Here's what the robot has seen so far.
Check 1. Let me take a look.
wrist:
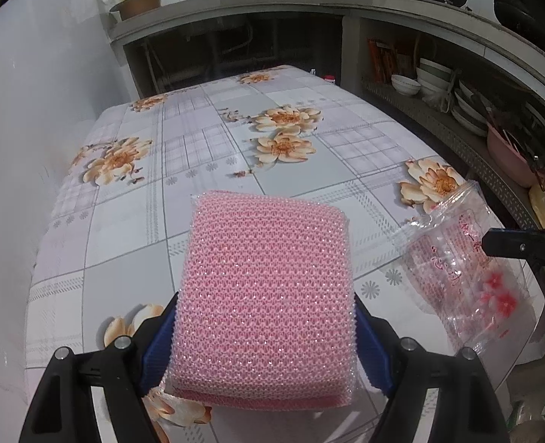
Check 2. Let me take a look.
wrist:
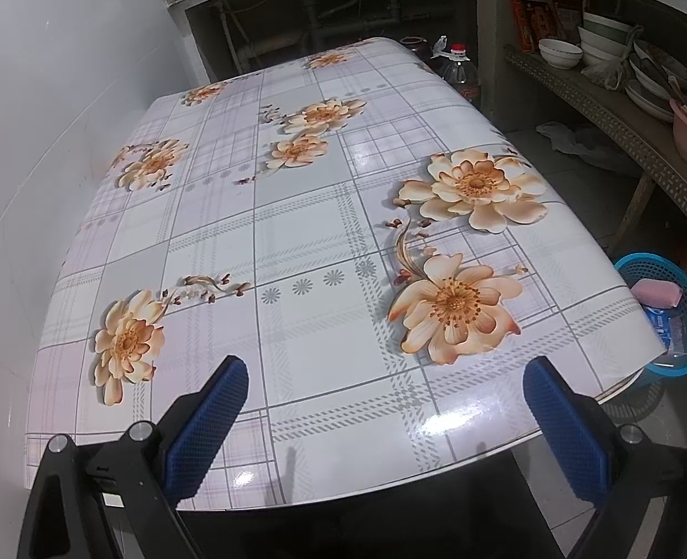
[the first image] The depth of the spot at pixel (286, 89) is 417 mm.
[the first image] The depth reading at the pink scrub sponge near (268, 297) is 90 mm.
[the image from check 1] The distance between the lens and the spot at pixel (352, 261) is 170 mm.
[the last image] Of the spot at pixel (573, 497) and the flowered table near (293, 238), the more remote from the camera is the spot at pixel (573, 497).
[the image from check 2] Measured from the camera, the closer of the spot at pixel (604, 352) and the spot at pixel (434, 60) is the spot at pixel (604, 352).
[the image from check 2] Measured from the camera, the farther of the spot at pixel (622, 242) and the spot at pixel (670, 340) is the spot at pixel (622, 242).
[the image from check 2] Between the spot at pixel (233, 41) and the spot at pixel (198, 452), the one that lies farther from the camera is the spot at pixel (233, 41).
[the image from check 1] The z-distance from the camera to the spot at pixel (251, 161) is 257 mm.
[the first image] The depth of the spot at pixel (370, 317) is 87 mm.
